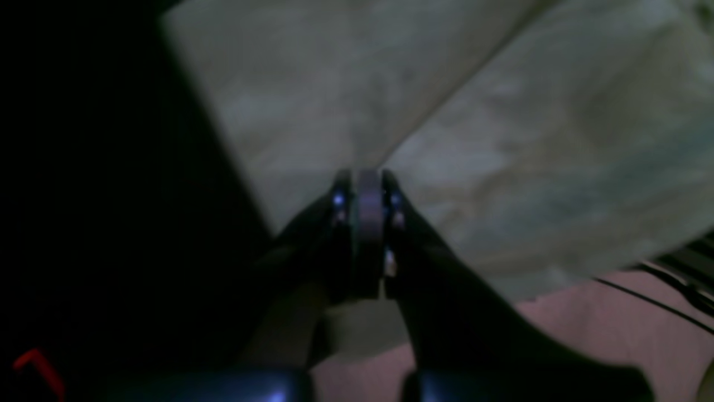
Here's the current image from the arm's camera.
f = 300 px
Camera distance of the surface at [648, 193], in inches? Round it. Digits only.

5

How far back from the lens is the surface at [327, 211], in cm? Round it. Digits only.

9

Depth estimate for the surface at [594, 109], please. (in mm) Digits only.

120

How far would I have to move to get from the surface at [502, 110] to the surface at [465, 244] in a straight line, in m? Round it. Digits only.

0.06

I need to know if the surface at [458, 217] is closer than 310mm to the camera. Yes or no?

Yes

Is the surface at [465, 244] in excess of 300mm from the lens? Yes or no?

No

